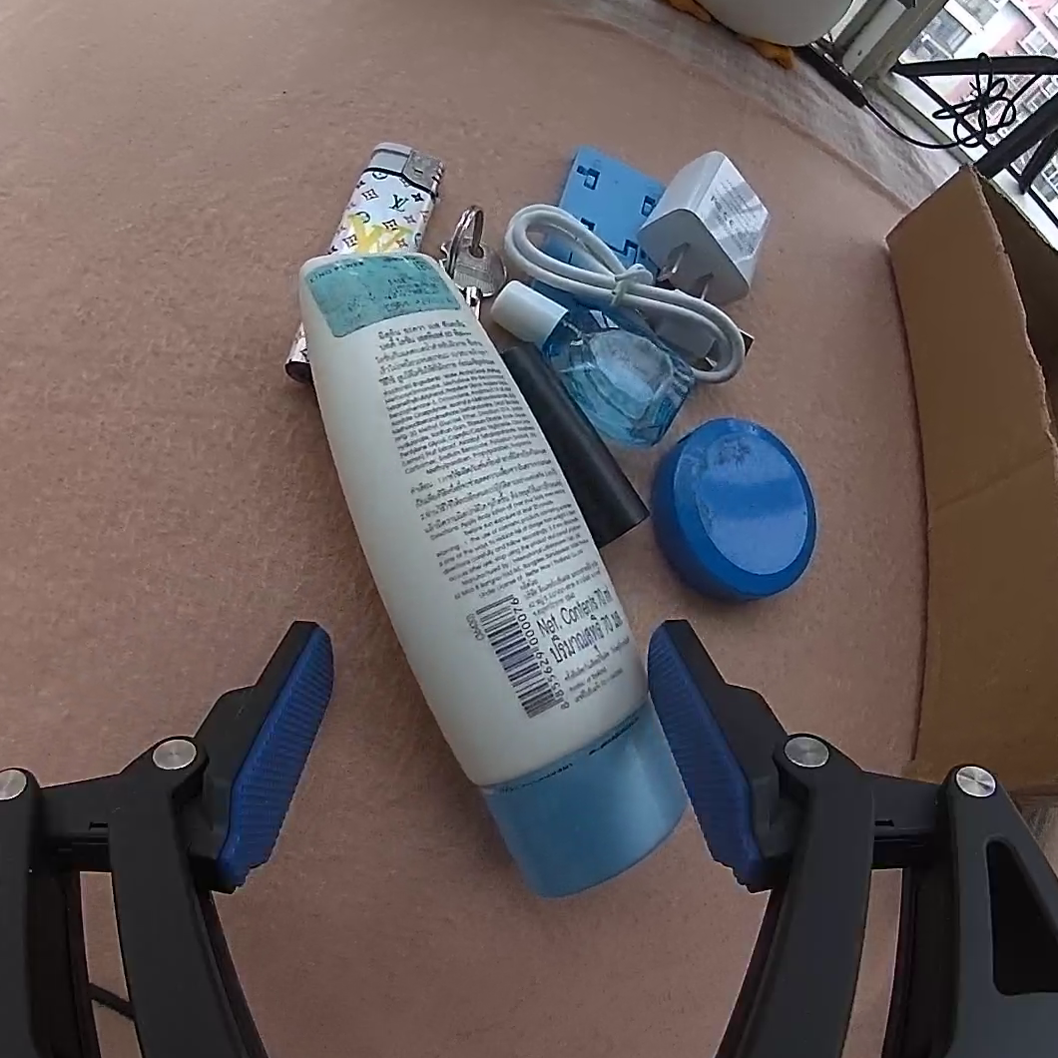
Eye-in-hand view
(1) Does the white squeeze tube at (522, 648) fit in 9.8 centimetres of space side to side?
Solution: Yes
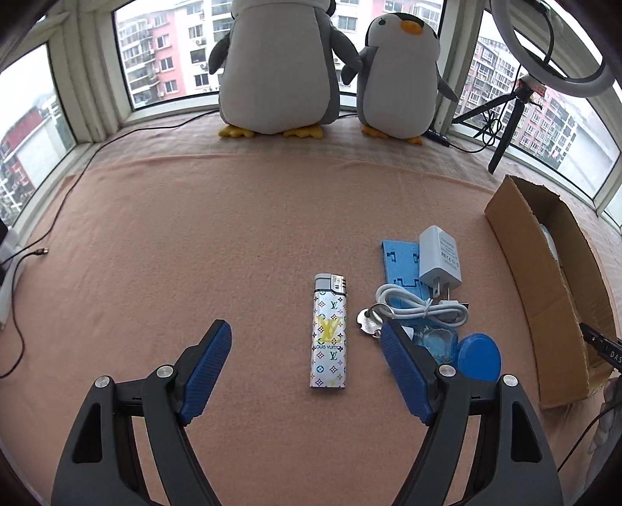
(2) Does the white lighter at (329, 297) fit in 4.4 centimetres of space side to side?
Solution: Yes
